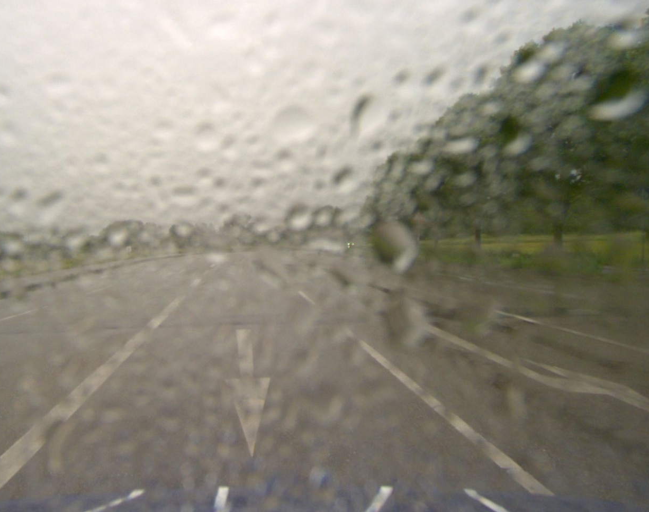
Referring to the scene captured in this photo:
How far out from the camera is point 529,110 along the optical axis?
26.5 m

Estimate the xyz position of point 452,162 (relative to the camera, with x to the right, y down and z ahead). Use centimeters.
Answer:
(713, -559, 3072)

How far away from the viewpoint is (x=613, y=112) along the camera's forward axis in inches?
782

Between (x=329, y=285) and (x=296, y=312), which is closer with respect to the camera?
(x=296, y=312)

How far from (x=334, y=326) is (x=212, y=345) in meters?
2.61

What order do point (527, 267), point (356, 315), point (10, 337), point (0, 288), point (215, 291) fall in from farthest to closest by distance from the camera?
1. point (527, 267)
2. point (0, 288)
3. point (215, 291)
4. point (356, 315)
5. point (10, 337)

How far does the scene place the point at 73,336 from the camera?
326 inches

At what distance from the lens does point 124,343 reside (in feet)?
25.4

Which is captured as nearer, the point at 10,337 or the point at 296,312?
the point at 10,337

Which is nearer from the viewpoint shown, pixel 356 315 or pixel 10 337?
pixel 10 337

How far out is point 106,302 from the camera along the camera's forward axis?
43.1ft

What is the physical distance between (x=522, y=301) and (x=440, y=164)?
24530mm

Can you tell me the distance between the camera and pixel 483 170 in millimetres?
30255

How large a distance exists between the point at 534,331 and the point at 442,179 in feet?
104

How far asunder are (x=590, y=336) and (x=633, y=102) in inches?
594

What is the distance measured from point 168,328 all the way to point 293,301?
14.4 feet

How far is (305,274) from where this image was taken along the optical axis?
864 inches

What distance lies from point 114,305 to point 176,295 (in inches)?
82.6

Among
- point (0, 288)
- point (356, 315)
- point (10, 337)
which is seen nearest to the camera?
point (10, 337)

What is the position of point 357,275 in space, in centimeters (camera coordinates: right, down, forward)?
(108, 82, 2067)

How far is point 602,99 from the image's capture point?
807 inches

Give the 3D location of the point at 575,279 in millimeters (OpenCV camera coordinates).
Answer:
(8288, 786, 18909)

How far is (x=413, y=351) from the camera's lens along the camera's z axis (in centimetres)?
741
